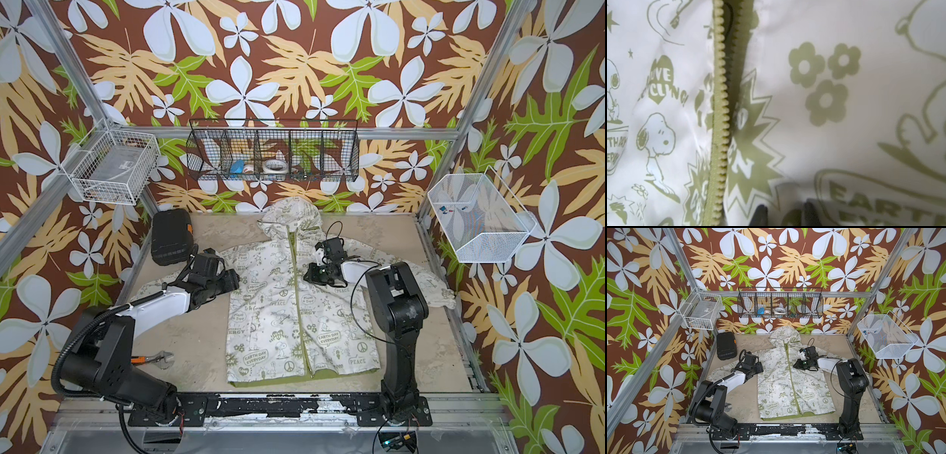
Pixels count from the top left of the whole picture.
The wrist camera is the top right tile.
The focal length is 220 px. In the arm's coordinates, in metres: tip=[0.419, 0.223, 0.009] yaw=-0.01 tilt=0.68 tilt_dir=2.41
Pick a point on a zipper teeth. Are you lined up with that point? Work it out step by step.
Zipper teeth: at (719, 65)
Spot straight below the gripper: (784, 218)
Error right in the image ≈ -0.025 m
Error up in the image ≈ 0.061 m
Image right, in the arm's axes = (cos(yaw), sin(yaw)) = (cos(-0.01), sin(-0.01)) = (1.000, -0.010)
Image up, in the arm's axes = (-sin(yaw), cos(yaw)) = (0.010, 1.000)
Move = error right · image right + error up · image up = -0.025 · (1.000, -0.010) + 0.061 · (0.010, 1.000) = (-0.024, 0.061) m
Goal = tip + move = (0.419, 0.223) + (-0.024, 0.061) = (0.395, 0.284) m
Length of the move = √((-0.024)² + 0.061²) = 0.066 m
Lined up (within 0.02 m)? 0.066 ≥ 0.02, so no
